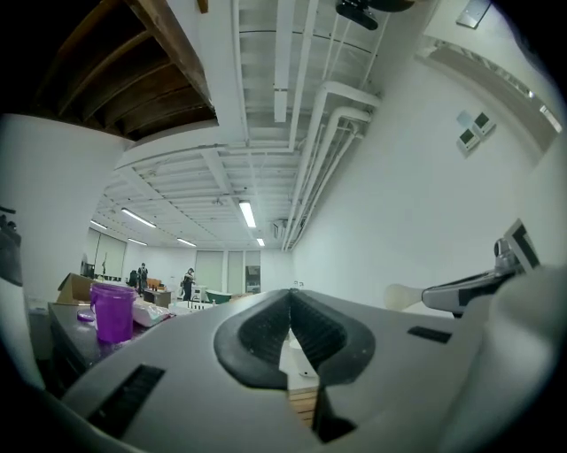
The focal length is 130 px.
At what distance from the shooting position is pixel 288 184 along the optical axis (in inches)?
91.87

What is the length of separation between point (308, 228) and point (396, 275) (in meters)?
2.495

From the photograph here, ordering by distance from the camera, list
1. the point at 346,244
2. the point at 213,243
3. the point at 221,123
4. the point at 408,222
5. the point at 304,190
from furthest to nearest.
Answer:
the point at 213,243 > the point at 304,190 > the point at 346,244 > the point at 221,123 > the point at 408,222

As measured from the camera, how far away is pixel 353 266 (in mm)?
1348

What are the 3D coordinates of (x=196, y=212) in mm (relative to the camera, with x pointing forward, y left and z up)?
(3058, 2350, 305)

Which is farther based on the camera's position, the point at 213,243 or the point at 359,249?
the point at 213,243

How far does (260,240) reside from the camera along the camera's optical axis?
175.27 inches

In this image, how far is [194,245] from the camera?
178.20 inches

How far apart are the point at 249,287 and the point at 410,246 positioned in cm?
511.5

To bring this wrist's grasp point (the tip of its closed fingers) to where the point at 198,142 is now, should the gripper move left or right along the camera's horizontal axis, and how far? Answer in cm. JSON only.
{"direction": "left", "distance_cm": 94.4}

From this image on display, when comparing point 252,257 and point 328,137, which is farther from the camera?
point 252,257

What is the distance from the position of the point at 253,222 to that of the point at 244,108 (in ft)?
7.572

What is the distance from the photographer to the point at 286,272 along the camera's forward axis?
4.802 m

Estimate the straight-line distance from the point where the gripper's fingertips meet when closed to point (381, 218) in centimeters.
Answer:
111.4

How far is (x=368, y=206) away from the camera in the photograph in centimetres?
109.7

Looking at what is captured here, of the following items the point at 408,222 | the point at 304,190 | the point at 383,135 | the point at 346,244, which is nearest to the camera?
the point at 408,222

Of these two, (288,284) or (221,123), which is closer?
(221,123)

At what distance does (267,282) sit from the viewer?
4666 millimetres

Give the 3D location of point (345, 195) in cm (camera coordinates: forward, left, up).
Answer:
(150.7, -70.5, 34.4)

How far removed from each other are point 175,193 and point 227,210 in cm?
121.1

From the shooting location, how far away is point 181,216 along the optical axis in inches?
118.82

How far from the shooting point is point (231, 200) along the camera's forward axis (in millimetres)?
2299

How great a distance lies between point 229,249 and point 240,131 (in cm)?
452.3

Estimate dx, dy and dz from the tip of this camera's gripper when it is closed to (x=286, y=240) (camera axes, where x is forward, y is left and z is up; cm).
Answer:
(399.4, 2.3, -43.4)

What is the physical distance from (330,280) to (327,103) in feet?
7.311

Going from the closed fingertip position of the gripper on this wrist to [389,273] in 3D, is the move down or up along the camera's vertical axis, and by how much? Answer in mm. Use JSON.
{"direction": "down", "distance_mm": 318}

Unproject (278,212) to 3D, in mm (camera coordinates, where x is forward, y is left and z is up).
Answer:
(3337, 213, 298)
